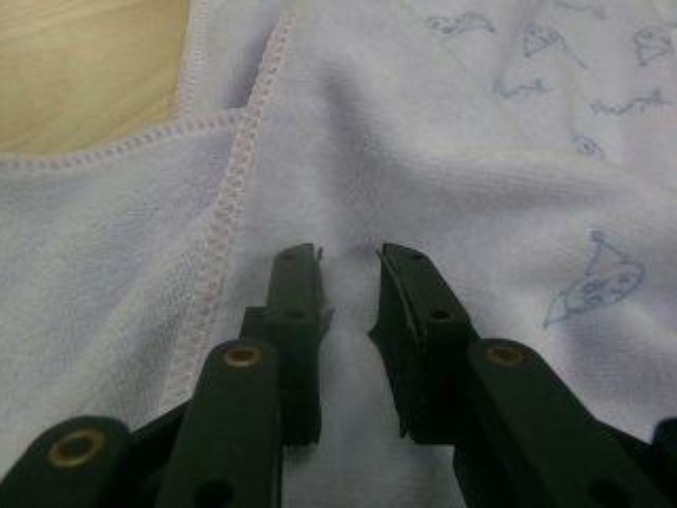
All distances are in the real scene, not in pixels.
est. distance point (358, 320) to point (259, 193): 3.5 cm.
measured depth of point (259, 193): 10.1 cm.
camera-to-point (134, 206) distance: 9.8 cm.
